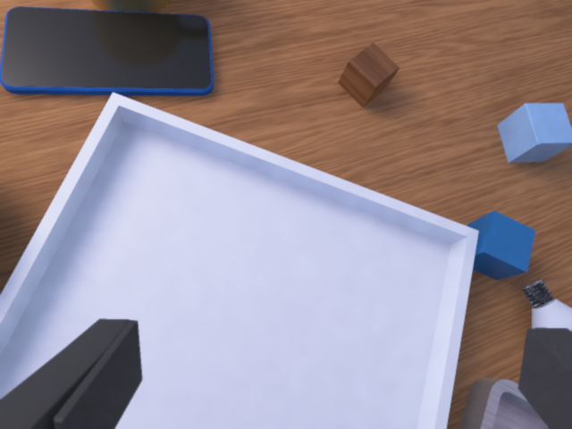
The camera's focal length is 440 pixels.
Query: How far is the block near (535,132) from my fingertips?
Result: 30.1cm
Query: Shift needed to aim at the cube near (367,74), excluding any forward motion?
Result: 4.4cm to the right, 9.1cm up
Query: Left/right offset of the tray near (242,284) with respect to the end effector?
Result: 4.6cm to the left
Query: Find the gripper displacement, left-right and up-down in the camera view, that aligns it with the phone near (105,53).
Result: 15.1cm to the left, 10.5cm up
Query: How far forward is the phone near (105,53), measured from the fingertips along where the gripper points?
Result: 22.9cm
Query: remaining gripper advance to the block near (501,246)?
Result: 18.6cm
